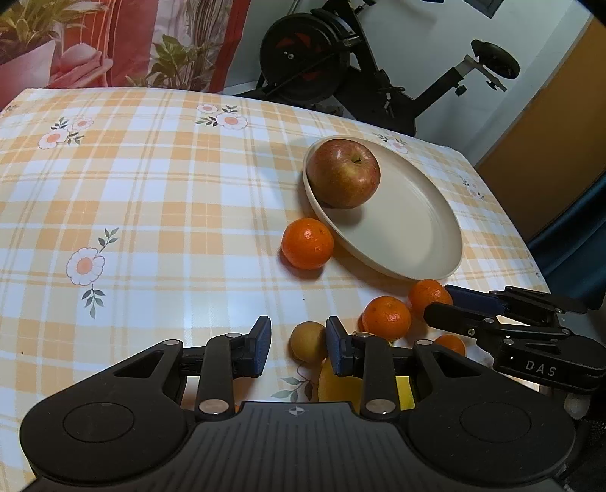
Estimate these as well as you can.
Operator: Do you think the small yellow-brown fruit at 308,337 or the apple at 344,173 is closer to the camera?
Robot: small yellow-brown fruit
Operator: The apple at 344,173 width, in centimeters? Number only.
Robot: 6.3
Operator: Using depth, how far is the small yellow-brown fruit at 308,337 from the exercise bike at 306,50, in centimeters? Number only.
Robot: 129.9
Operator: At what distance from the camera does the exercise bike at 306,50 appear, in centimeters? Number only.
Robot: 102.4
